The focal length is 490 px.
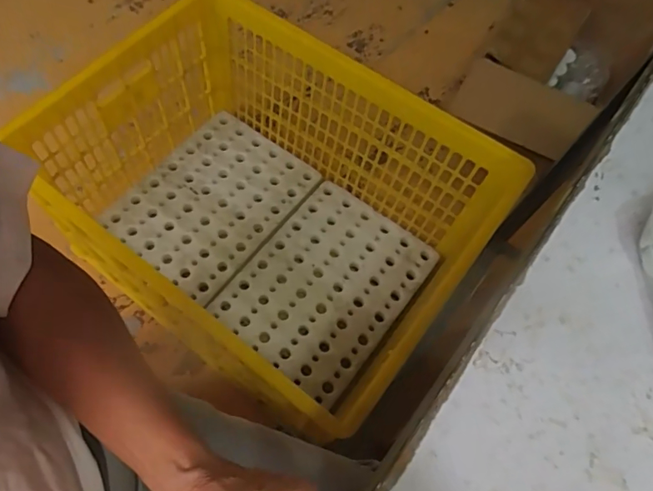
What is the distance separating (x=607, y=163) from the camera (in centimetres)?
55.5

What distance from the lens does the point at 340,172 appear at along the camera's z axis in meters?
1.365

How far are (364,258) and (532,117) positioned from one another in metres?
0.635

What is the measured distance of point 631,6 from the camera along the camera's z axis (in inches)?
57.72

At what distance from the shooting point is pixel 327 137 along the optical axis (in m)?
1.293

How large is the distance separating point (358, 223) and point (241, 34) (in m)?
0.559

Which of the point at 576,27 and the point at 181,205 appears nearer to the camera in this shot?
the point at 181,205

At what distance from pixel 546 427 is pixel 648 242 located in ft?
0.638

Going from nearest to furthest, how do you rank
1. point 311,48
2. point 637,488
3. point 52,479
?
point 52,479 → point 637,488 → point 311,48

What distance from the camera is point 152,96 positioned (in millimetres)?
1157

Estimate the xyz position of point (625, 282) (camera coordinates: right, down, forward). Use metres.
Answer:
(0.273, 0.034, 0.489)

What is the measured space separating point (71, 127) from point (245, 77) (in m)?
0.505

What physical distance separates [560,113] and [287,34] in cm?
78.4

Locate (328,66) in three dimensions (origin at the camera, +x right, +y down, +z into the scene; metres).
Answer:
(-0.002, -0.404, 1.116)

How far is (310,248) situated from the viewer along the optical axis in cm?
128.4

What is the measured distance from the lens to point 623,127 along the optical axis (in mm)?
579

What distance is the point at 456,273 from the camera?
0.857m

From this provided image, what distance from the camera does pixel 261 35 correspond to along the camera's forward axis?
1175mm

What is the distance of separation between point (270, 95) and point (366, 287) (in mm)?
554

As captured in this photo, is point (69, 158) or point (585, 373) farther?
point (69, 158)

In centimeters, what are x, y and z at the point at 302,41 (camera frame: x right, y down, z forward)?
(-6.1, -47.5, 114.4)

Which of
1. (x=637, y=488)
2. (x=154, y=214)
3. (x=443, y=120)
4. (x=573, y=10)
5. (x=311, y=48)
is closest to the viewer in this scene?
(x=637, y=488)

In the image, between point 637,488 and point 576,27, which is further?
point 576,27
